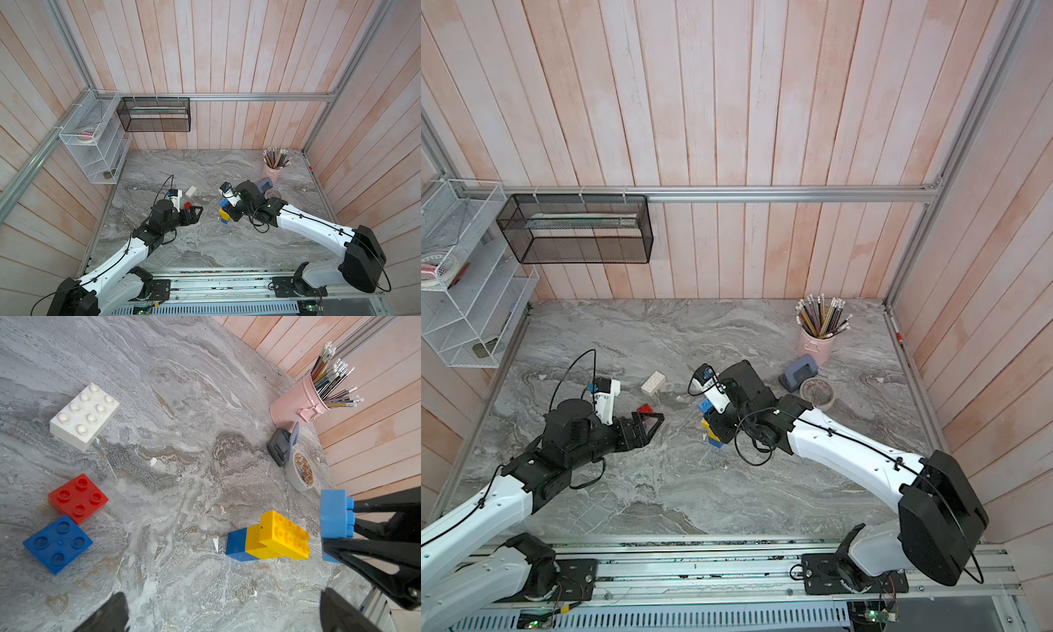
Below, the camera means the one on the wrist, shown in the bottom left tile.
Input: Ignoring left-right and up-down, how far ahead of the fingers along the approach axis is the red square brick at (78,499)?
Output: Around 0.086 meters forward.
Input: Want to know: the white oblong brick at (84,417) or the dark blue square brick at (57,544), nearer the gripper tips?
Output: It would be the dark blue square brick.
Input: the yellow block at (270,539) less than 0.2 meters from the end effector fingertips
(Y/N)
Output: Y.
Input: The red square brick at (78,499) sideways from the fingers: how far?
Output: Best guess: 0.127 meters to the left.
